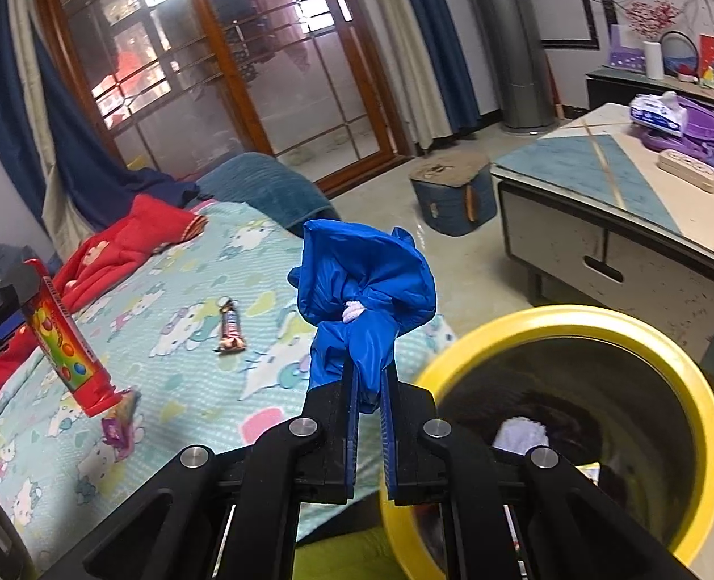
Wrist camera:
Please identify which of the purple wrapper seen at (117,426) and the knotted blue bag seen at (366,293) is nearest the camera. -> The knotted blue bag
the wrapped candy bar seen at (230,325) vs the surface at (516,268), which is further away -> The surface at (516,268)
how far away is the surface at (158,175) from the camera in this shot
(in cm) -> About 144.2 cm
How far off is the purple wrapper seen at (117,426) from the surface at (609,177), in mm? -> About 868 mm
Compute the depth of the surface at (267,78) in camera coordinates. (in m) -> About 1.674 m
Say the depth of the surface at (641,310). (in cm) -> About 52.7 cm
